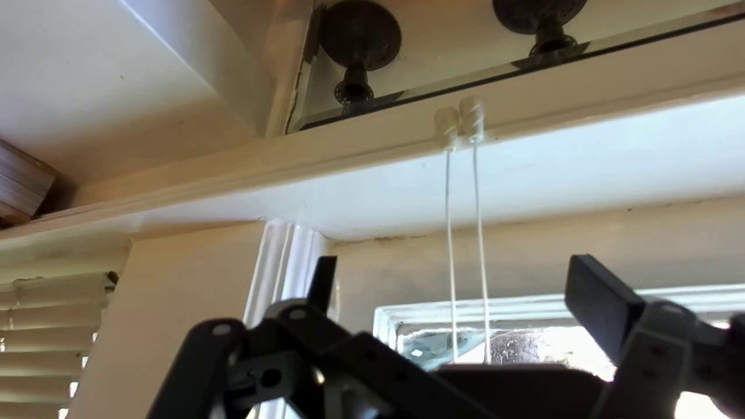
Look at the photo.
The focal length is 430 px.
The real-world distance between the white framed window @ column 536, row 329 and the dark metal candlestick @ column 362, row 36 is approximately 0.350 metres.
